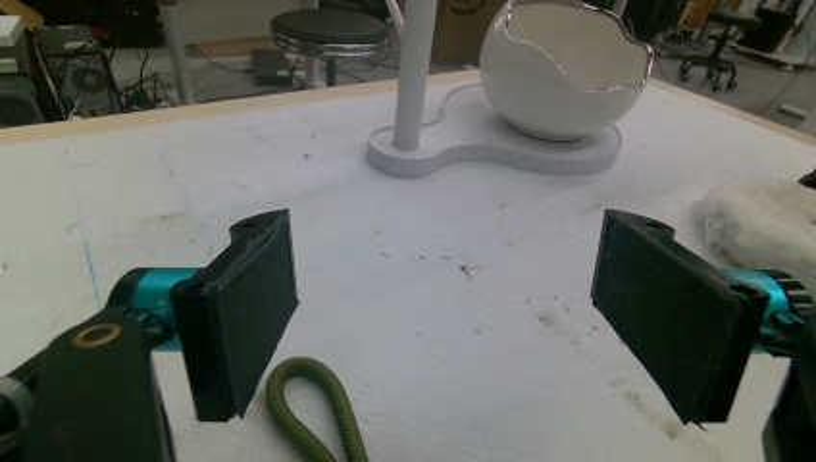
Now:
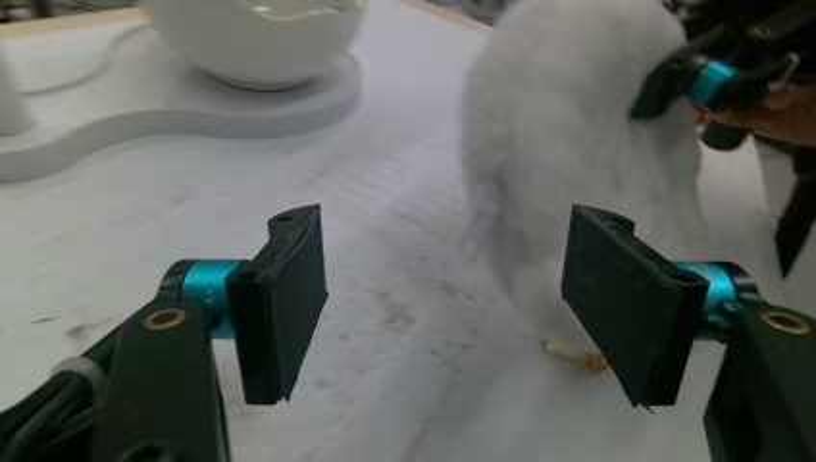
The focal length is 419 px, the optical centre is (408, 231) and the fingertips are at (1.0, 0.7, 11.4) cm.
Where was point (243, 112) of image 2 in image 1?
[538, 154]
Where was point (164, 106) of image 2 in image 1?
[487, 143]
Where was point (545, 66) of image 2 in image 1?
out of view
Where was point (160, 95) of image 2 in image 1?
[482, 135]
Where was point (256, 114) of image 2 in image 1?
[548, 156]
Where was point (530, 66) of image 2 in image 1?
out of view
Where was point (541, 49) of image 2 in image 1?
out of view
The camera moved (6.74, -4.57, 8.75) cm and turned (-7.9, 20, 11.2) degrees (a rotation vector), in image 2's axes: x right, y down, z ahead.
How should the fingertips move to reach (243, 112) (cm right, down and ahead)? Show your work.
In image 1: (538, 154)
Lens distortion: small
Corrected for the turn = (538, 154) rotated by (7.9, -20, -11.2) degrees = (368, 87)
Disparity in x = 368 - 243 = 125 px
Pixels from centre = 368 - 408 = -40 px
Depth = (focal length * move right - pixels from centre * move ahead) / disparity = (419 * 6.74 - (-40) * 8.75) / 125 = (2824.06 - (-350)) / 125 = 3174.06 / 125 = 25.4 cm
Right of the camera = (x - centre x) * depth / focal length = (243 - 408) * 25.4 / 419 = -10.0 cm
Down from the camera = (y - centre y) * depth / focal length = (112 - 231) * 25.4 / 419 = -7.2 cm
From the fingertips = (right, down, depth) - fingertips = (-10.0, -7.2, 25.4) - (1.0, 0.7, 11.4) = (-11.0, -7.9, 14.0) cm
Is that point where the fingertips would close? no
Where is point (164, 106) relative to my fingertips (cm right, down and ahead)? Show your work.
In image 1: (487, 143)
Lens distortion: small
Corrected for the turn = (487, 143) rotated by (7.9, -20, -11.2) degrees = (315, 80)
Disparity in x = 315 - 164 = 151 px
Pixels from centre = 315 - 408 = -93 px
Depth = (focal length * move right - pixels from centre * move ahead) / disparity = (419 * 6.74 - (-93) * 8.75) / 151 = (2824.06 - (-813.75)) / 151 = 3637.81 / 151 = 24.1 cm
Right of the camera = (x - centre x) * depth / focal length = (164 - 408) * 24.1 / 419 = -14.0 cm
Down from the camera = (y - centre y) * depth / focal length = (106 - 231) * 24.1 / 419 = -7.2 cm
From the fingertips = (right, down, depth) - fingertips = (-14.0, -7.2, 24.1) - (1.0, 0.7, 11.4) = (-15.0, -7.9, 12.7) cm
Is that point where the fingertips would close? no
